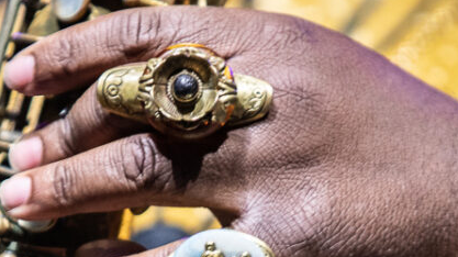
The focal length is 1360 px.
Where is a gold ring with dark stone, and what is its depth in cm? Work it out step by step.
Location: (183, 92)
Opposite edges: (98, 87), (271, 99)
Apparent span = √((271 − 98)² + (99 − 87)²) = 173 px
True span ≈ 4.6 cm
Depth = focal length × true span ÷ apparent span = 1360 × 4.6 ÷ 173 = 36.2 cm
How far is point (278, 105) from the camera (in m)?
0.373
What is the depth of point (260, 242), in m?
0.364
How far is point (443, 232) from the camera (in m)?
0.385
